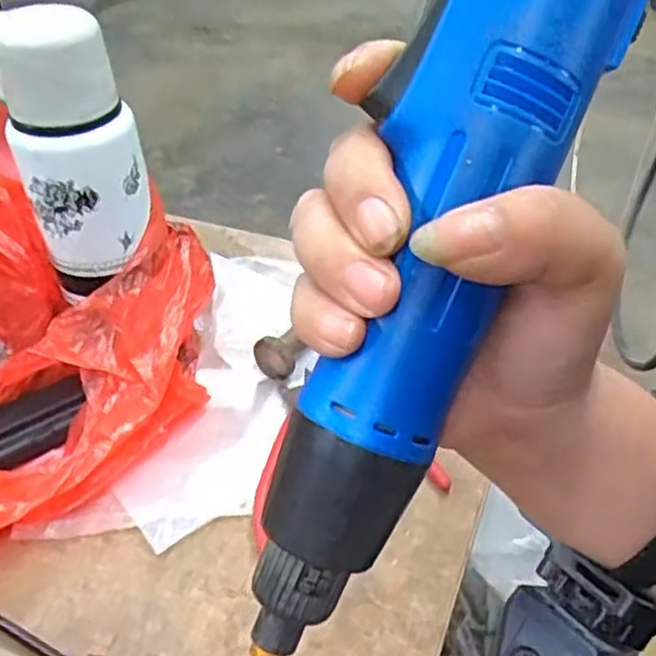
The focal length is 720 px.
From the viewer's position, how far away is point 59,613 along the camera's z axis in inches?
16.89

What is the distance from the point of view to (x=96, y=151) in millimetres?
437

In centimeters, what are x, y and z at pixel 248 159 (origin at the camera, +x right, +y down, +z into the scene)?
(-24.0, -52.0, 225.5)

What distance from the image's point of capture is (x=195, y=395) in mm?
521

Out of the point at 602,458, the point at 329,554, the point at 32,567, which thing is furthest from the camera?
the point at 32,567

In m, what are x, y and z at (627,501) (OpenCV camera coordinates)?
(0.095, 0.055, 0.222)

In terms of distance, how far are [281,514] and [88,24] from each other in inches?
13.28

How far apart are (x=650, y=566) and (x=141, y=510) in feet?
1.06

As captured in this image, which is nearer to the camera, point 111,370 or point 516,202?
point 516,202

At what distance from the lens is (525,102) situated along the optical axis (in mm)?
161

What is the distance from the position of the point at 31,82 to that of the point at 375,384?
1.063ft

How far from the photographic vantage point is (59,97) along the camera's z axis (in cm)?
41.0

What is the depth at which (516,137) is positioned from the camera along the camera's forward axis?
0.16m

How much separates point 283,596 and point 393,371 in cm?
6.4

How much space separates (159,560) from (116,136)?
25.4cm

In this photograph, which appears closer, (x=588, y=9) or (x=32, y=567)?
(x=588, y=9)

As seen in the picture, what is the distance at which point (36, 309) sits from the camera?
517 mm

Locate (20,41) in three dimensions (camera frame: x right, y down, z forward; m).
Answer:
(-0.161, -0.152, 0.397)

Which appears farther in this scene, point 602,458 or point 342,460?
point 602,458

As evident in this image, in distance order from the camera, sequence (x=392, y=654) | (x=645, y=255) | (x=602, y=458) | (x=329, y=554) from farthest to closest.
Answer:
(x=645, y=255), (x=392, y=654), (x=602, y=458), (x=329, y=554)

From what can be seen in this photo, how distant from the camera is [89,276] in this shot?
494mm

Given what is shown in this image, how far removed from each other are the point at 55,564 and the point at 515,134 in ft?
1.31

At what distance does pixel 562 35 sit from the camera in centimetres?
15.7
